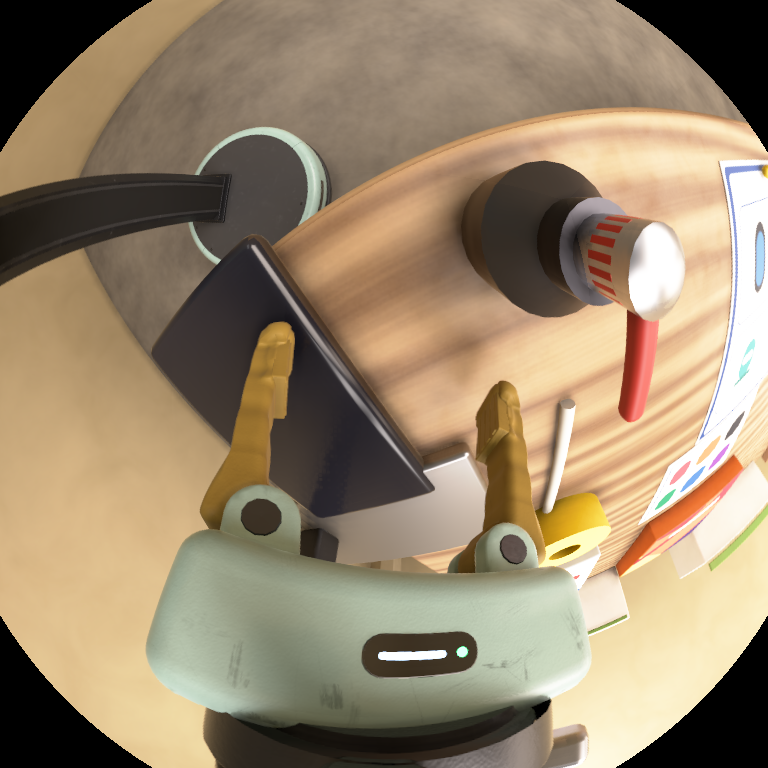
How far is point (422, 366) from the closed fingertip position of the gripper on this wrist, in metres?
0.03

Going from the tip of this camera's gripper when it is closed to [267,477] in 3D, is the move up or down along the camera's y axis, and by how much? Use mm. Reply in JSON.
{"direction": "down", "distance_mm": 31}

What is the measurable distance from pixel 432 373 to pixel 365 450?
0.07 metres

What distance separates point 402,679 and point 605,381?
0.22 metres

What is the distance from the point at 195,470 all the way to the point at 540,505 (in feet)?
4.74

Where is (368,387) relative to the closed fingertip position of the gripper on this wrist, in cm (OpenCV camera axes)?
(-1.4, 0.7, 2.2)

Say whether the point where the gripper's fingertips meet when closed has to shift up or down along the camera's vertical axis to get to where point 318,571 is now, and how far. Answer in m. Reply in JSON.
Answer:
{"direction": "down", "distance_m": 0.035}

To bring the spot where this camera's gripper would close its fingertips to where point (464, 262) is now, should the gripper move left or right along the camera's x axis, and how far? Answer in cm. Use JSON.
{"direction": "right", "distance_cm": 3.6}

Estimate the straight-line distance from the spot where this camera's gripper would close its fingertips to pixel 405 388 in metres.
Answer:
0.04

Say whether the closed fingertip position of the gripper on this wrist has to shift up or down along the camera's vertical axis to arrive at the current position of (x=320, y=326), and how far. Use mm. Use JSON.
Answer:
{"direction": "up", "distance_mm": 25}

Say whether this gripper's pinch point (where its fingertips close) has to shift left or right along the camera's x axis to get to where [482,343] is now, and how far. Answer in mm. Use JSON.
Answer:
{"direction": "right", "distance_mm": 52}

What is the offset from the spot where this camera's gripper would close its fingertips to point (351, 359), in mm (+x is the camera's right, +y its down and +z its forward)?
(-24, -10, 23)

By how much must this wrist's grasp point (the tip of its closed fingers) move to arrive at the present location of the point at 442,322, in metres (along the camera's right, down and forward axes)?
(0.027, -0.029, 0.007)

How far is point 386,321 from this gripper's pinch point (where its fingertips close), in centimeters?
3.1

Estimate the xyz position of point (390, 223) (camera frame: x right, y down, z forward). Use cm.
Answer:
(0.3, -7.8, 11.5)

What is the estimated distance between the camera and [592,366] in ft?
0.49

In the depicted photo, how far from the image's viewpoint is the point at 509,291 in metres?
0.10

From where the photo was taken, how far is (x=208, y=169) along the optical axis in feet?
1.50

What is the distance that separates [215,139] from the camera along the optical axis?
527 millimetres

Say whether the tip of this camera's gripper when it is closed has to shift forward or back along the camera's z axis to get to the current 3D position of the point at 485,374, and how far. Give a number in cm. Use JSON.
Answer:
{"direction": "forward", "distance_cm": 2.4}
